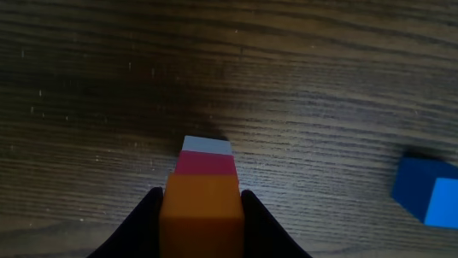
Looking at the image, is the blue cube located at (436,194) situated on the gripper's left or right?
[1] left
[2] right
[2] right
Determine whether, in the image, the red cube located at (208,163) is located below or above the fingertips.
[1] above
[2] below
[1] above
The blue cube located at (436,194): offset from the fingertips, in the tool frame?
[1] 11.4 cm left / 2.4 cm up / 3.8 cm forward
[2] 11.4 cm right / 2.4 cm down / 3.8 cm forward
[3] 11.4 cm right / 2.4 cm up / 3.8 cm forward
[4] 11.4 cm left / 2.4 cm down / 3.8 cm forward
[2] 11.4 cm right / 2.4 cm down / 3.8 cm forward
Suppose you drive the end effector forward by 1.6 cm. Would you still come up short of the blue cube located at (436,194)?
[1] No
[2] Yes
[2] Yes
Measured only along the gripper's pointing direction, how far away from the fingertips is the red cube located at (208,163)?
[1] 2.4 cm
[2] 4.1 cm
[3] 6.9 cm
[1] 2.4 cm
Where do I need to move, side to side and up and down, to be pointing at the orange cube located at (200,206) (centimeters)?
0.1 cm right / 1.1 cm up.
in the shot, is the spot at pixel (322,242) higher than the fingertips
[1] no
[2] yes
[1] no
